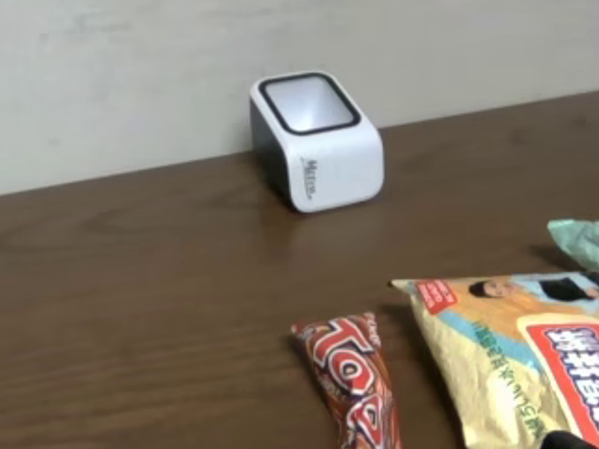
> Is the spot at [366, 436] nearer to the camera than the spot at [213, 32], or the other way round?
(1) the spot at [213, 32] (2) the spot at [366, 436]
2
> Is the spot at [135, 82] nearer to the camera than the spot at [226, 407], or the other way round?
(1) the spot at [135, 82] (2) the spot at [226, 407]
2
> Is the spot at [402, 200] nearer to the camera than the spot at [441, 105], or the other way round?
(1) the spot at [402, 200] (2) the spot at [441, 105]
1
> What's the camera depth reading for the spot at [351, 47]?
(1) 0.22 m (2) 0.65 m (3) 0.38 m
2
